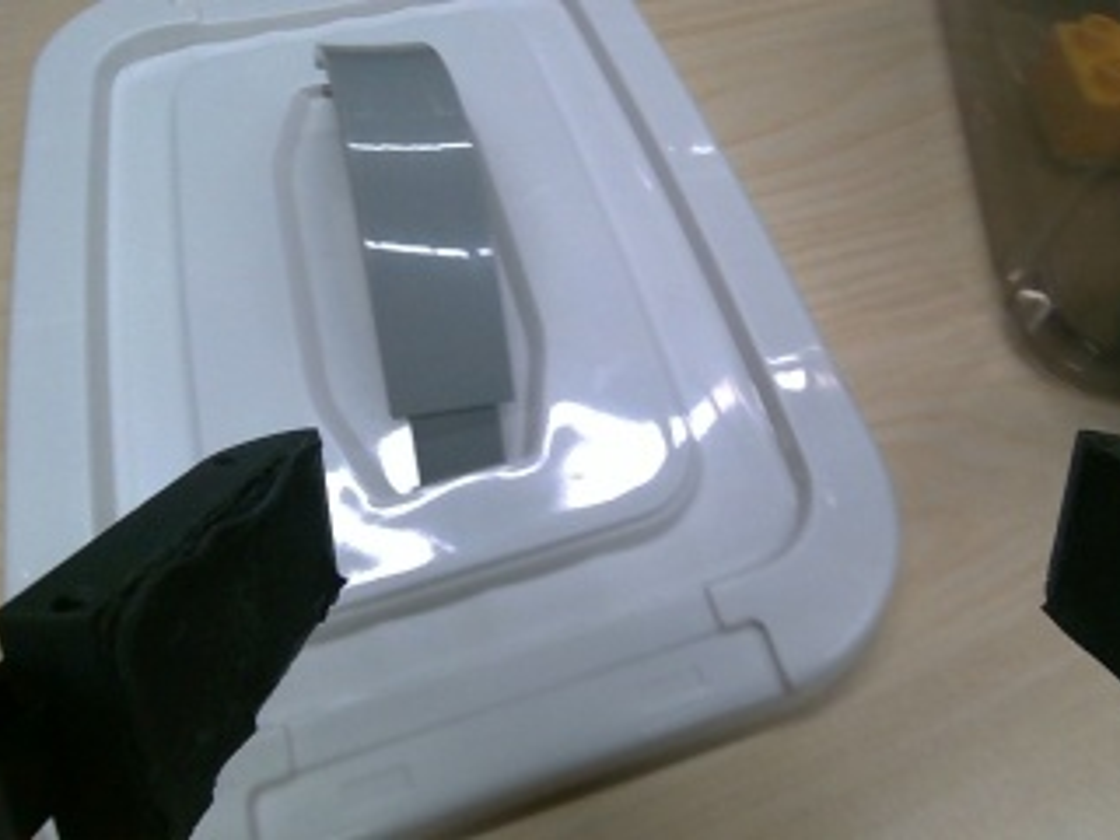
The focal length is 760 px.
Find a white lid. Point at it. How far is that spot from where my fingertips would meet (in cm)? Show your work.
Where the fingertips would meet: pixel (691, 470), depth ~ 11.4 cm
White lid: pixel (607, 593), depth ~ 14.6 cm
Ahead = object depth - fingertip depth = 14.6 - 11.4 = 3.2 cm
Right of the fingertips ~ -1.3 cm
Down from the fingertips ~ 2.6 cm
Total distance = sqrt(ahead**2 + right**2 + down**2) = sqrt(3.2**2 + (-1.3)**2 + 2.6**2) = 4.3 cm
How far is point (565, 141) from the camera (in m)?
0.203
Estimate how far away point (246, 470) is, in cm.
7.5
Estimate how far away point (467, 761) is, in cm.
12.9
